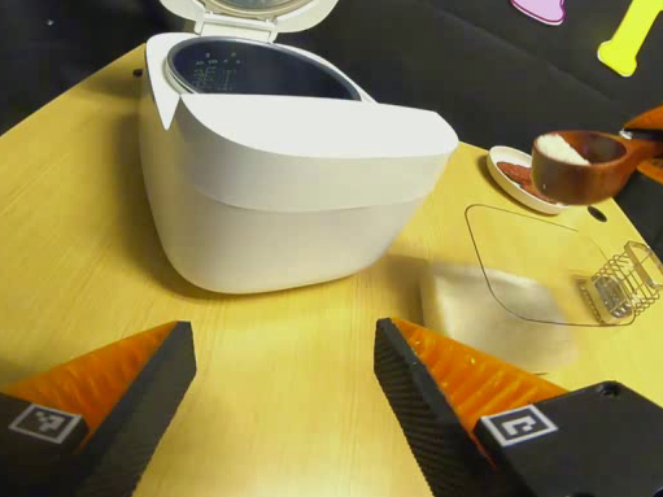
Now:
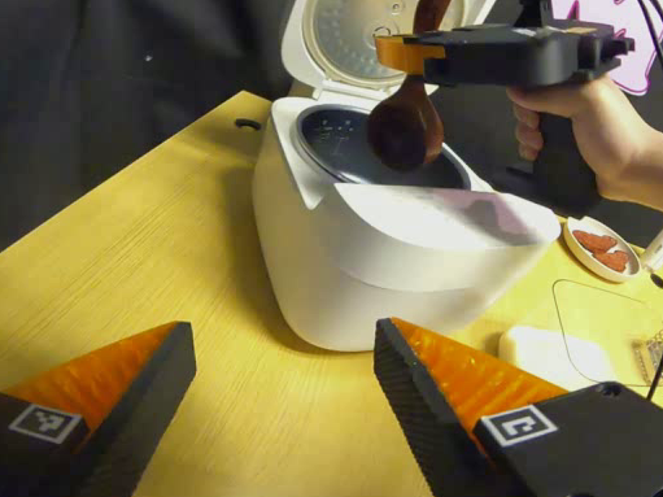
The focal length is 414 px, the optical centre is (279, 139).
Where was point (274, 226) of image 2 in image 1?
[154, 165]
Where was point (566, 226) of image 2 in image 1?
[487, 155]
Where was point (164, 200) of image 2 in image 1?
[51, 153]
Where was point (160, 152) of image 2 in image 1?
[51, 107]
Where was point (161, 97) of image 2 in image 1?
[65, 61]
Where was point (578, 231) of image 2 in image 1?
[501, 162]
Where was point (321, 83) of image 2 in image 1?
[201, 17]
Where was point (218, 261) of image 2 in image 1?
[104, 209]
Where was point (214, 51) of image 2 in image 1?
[113, 9]
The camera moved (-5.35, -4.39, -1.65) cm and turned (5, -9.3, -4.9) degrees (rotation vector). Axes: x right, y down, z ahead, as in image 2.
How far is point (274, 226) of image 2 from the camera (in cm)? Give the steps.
Same point in image 1: (154, 165)
Lens distortion: too large to triangulate
Depth by eye ≈ 37.5 cm
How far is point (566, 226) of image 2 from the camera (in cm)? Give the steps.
Same point in image 1: (487, 155)
Lens distortion: too large to triangulate
Depth by eye ≈ 66.0 cm
